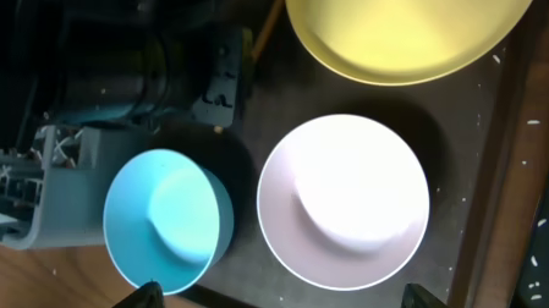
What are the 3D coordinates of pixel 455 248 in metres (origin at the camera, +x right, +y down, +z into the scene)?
(0.130, 0.068, 0.279)

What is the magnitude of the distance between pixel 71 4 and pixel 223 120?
0.380 ft

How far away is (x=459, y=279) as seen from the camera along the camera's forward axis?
0.276m

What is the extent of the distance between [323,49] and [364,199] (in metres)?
0.126

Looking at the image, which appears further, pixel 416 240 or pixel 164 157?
pixel 164 157

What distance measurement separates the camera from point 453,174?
286 millimetres

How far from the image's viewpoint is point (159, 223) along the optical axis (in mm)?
379

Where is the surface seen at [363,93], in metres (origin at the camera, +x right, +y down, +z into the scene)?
(0.071, -0.048, 0.317)

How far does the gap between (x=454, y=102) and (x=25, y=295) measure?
492 mm

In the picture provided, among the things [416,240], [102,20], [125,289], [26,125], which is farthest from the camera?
[125,289]

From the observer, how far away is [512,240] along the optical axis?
0.874 ft

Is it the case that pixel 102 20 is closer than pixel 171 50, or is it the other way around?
pixel 102 20

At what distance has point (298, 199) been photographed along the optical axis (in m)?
0.314

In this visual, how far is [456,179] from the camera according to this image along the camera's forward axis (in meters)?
0.284

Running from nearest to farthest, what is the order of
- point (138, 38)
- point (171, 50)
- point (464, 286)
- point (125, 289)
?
point (138, 38)
point (171, 50)
point (464, 286)
point (125, 289)

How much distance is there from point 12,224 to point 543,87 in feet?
1.459

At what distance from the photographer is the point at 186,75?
0.240 metres

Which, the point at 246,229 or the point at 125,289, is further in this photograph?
the point at 125,289

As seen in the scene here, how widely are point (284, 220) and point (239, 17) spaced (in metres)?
0.192

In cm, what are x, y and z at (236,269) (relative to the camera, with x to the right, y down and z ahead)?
(-3.3, 10.2, 34.5)

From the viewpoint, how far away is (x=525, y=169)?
26.8 centimetres

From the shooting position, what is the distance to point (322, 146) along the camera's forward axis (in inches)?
11.79

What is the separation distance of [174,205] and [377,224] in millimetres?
189
